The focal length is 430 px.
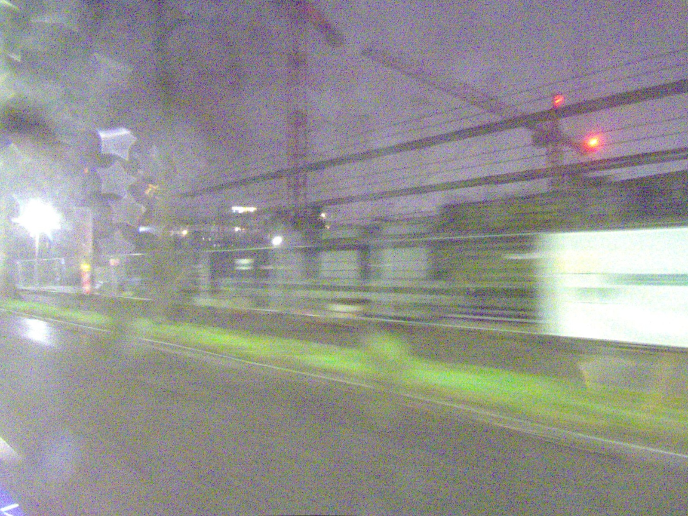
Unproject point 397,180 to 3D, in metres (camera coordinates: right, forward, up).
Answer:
(2.36, 19.32, 3.34)

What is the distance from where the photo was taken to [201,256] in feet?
45.8

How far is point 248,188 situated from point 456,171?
1395 cm

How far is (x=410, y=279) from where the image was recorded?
798 inches

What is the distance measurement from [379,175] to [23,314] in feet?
49.3

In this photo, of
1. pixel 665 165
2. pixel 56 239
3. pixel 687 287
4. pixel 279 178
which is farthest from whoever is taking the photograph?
pixel 56 239

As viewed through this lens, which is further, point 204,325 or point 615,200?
point 615,200

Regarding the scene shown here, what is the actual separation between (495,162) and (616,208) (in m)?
4.51

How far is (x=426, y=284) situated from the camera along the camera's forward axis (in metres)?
19.5

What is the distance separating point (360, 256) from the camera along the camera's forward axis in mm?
22212

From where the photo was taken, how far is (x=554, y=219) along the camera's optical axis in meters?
16.6

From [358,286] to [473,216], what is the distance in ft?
19.9

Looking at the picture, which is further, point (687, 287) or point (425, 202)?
point (425, 202)

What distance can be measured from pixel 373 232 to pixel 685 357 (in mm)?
15715

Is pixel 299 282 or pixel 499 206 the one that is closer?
pixel 499 206

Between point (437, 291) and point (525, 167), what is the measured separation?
20.1ft

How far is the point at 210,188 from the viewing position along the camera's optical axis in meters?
28.2

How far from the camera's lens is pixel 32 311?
14.9 meters

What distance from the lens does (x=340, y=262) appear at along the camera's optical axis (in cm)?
2280

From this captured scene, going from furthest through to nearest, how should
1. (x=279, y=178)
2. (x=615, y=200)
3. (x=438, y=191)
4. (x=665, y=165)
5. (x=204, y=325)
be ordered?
(x=279, y=178) > (x=438, y=191) > (x=615, y=200) > (x=665, y=165) > (x=204, y=325)

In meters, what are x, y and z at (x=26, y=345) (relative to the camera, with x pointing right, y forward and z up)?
(-6.62, 8.54, -1.79)

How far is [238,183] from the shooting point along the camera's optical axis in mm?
26242

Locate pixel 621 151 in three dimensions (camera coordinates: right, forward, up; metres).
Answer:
(8.96, 14.54, 3.37)
